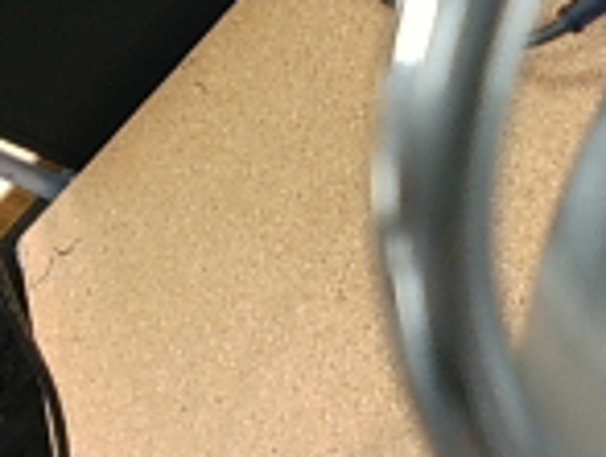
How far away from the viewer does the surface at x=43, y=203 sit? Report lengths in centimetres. 79.2 cm
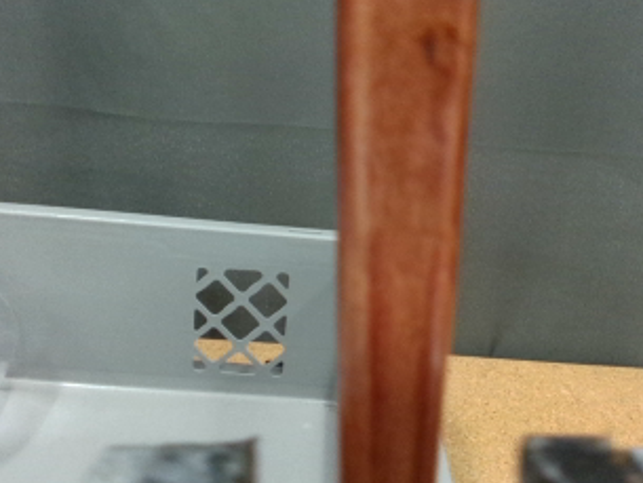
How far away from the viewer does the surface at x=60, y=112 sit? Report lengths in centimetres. 53.3 cm
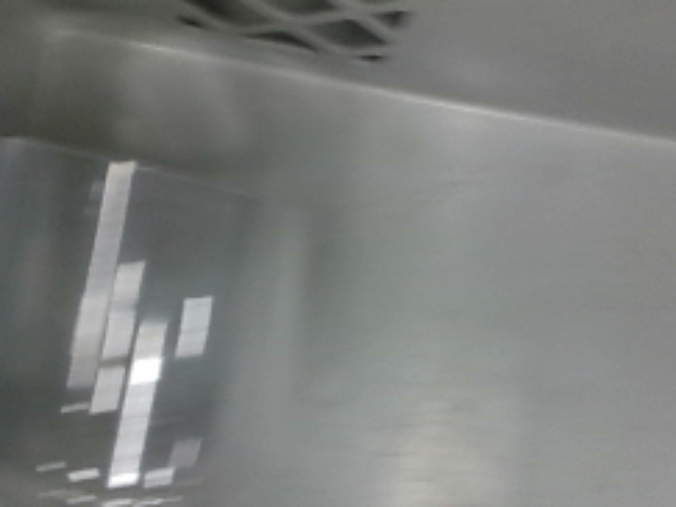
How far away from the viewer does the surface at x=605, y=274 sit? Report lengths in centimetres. 28.3 cm
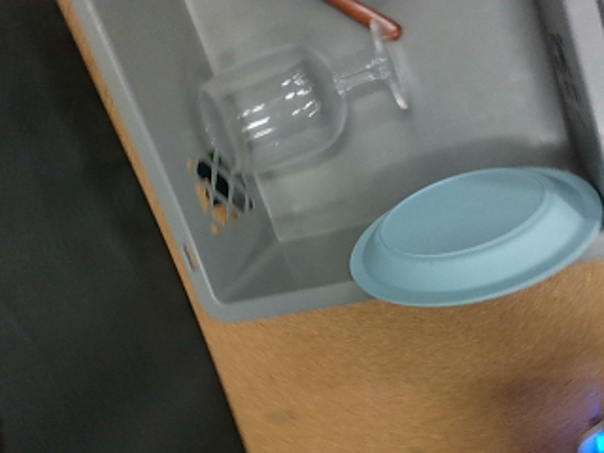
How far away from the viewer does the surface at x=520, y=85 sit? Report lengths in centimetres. 42.5 cm
